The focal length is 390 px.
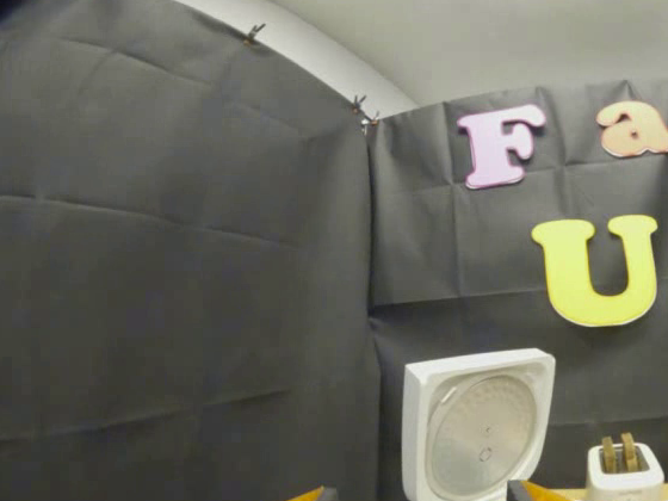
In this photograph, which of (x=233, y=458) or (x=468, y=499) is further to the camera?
(x=233, y=458)

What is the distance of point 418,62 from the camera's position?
9.062ft

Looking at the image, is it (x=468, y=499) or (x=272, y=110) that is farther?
(x=272, y=110)

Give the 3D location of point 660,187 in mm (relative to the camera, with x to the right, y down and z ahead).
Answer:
(883, -263, 776)

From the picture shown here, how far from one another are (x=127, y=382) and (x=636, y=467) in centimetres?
96.0

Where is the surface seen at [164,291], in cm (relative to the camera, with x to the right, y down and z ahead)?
(-34.8, 7.7, 71.9)

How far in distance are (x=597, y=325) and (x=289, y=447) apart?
2.879ft

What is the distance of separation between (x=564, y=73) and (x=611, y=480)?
2.979 meters

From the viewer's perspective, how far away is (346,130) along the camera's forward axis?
1456 millimetres

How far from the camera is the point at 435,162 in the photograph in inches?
51.04

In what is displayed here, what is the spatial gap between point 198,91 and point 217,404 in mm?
862

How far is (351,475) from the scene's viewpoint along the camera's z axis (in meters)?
0.939

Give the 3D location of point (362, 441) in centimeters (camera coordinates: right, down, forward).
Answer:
(6.5, 65.3, 101.8)

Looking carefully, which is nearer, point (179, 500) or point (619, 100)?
point (179, 500)

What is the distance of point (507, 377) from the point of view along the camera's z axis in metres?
0.459

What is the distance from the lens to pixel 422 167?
132.6cm

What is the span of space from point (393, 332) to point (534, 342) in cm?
45.1

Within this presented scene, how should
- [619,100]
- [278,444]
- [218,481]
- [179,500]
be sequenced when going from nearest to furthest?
[179,500], [218,481], [278,444], [619,100]

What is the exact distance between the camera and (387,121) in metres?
1.544

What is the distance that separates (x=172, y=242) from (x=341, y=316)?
582 millimetres

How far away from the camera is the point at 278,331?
3.093 feet

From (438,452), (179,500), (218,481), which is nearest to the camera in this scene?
(438,452)

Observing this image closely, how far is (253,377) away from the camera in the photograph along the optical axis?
84.2 cm
